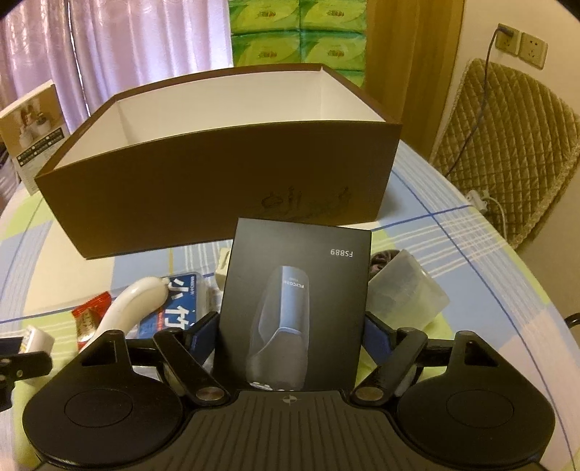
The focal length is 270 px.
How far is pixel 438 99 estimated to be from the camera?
27.70 inches

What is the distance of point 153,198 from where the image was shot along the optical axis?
213 mm

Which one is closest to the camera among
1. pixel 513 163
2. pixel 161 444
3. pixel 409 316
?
pixel 161 444

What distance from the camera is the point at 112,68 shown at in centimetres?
88.0

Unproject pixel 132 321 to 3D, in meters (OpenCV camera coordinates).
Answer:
(-0.118, 0.053, 0.174)

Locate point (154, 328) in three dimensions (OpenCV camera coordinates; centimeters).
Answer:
(-10.0, 5.8, 17.8)

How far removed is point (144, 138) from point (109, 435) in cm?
46.8

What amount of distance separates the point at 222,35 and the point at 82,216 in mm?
1250

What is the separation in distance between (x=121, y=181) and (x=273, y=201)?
137mm

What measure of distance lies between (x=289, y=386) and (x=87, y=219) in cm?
23.9

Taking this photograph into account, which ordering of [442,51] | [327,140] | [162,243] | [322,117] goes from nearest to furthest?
[327,140] < [162,243] < [322,117] < [442,51]

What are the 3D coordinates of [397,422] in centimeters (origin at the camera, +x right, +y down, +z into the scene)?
(2.3, 3.7, 4.6)

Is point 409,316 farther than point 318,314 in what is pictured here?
Yes

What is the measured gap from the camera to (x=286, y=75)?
35.7 centimetres

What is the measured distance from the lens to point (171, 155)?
18.6 cm

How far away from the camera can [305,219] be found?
26.8 centimetres

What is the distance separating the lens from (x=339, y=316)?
0.407 feet

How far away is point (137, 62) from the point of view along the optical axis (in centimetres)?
92.9

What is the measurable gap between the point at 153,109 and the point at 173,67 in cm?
100.2

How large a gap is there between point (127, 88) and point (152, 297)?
1378 mm

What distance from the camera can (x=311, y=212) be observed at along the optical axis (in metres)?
0.26

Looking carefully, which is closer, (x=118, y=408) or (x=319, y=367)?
(x=118, y=408)

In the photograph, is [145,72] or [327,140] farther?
[145,72]
